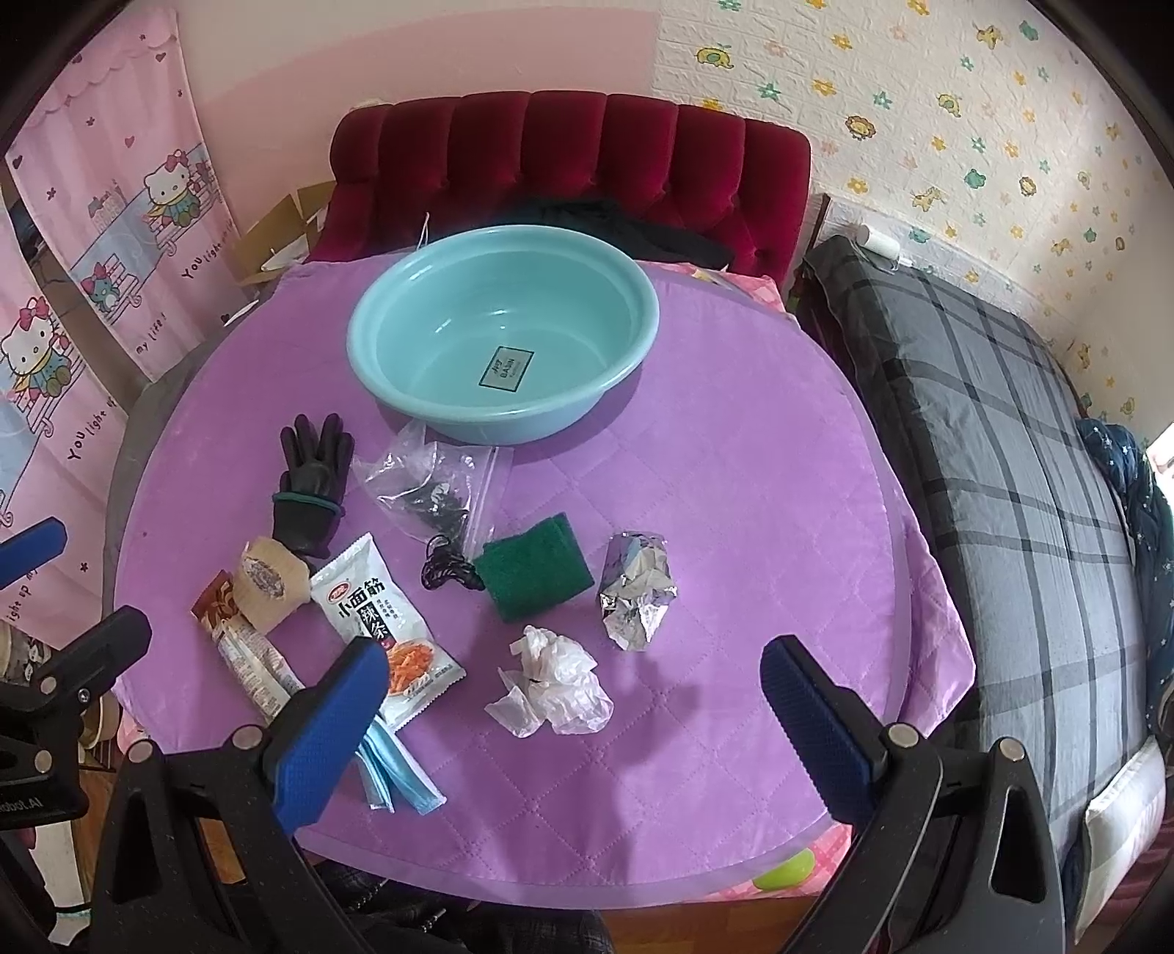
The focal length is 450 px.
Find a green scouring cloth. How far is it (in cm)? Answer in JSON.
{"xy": [532, 571], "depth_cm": 33.2}
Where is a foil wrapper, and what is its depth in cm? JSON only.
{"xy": [637, 588], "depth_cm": 28.6}
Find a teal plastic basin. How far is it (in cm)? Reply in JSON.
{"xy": [495, 336], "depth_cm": 45.6}
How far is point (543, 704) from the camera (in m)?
0.265
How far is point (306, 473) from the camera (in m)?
0.335
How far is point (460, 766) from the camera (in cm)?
27.7
